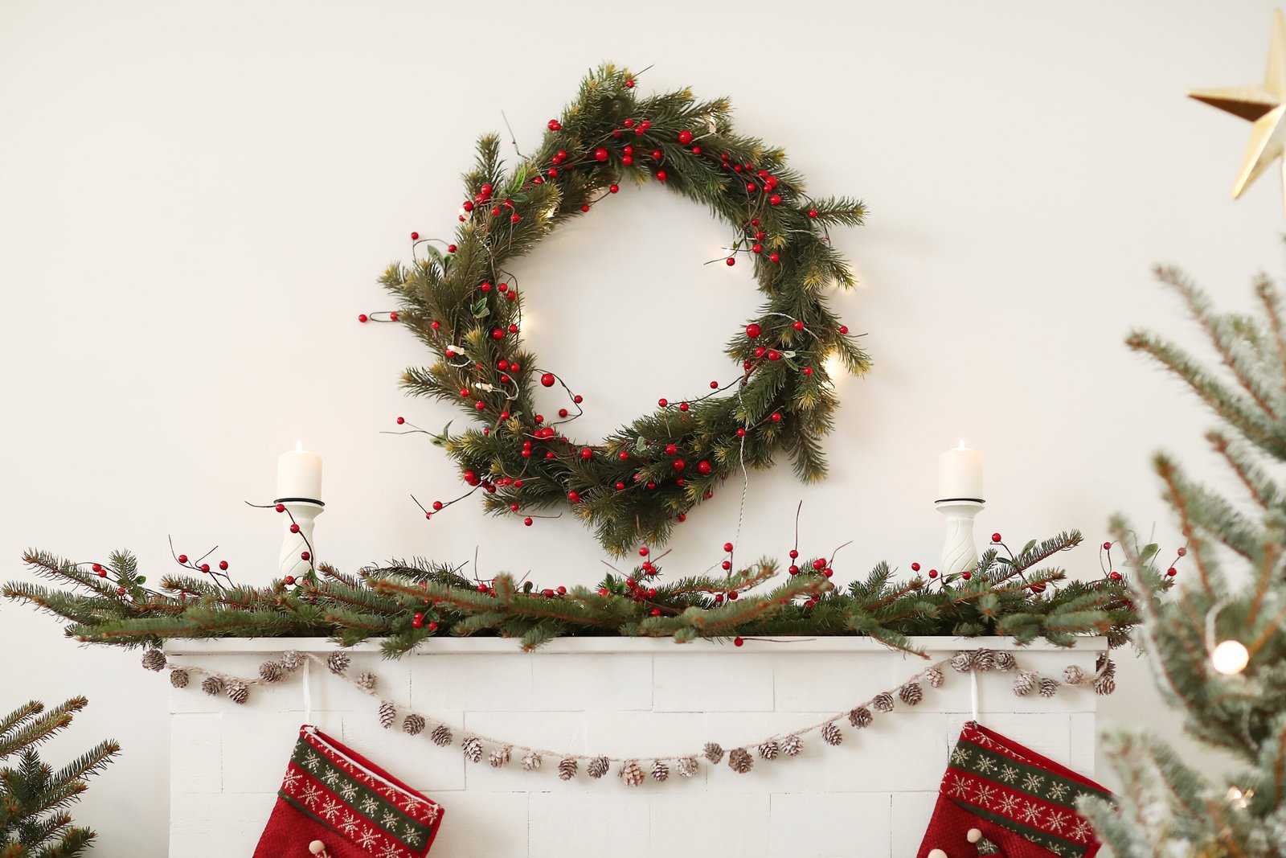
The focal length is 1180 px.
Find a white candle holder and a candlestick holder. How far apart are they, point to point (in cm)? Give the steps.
White candle holder: pixel (299, 538), depth ≈ 155.5 cm
Candlestick holder: pixel (960, 534), depth ≈ 154.4 cm
Gap across the image ≈ 87.0 cm
Depth gap = 155.5 - 154.4 = 1.1 cm
Distance = √(gap across the image² + depth gap²) = √(87.0² + 1.1²) = 87.0 cm
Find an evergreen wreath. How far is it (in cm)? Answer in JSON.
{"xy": [683, 429], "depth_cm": 166.9}
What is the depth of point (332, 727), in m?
1.42
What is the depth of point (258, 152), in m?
1.80
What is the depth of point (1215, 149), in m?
1.83
